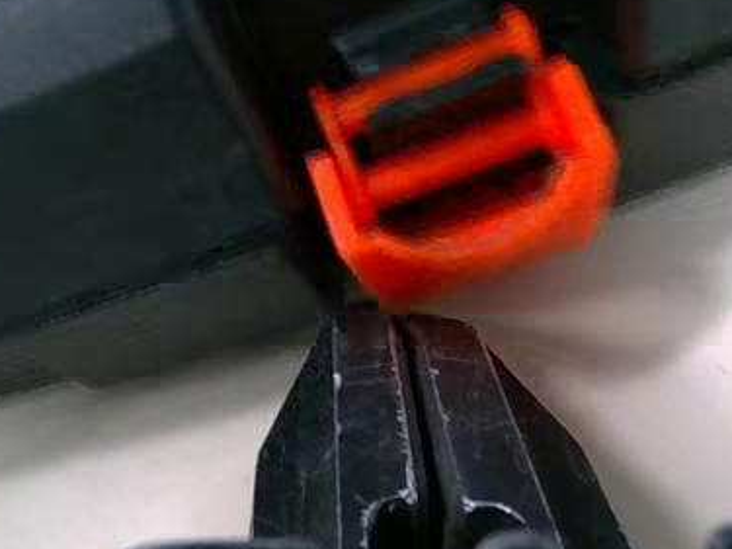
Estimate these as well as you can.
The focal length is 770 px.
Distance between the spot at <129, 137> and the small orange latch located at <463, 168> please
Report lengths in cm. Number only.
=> 3.3
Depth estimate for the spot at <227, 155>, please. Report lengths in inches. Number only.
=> 2.8
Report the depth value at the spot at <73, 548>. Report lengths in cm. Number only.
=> 10.0
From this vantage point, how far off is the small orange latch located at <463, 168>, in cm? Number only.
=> 8.0
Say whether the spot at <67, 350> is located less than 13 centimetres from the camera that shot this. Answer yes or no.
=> Yes
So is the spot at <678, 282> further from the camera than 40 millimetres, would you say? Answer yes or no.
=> Yes
